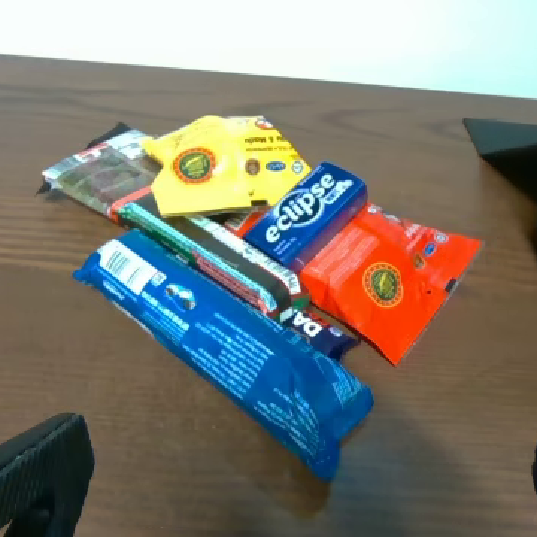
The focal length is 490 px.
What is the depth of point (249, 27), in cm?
57.0
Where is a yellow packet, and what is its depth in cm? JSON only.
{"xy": [234, 166], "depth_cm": 31.2}
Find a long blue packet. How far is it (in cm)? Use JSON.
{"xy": [281, 379], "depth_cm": 22.7}
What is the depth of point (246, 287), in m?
0.270
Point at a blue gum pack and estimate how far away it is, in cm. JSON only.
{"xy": [313, 211], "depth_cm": 29.8}
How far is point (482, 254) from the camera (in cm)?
36.7
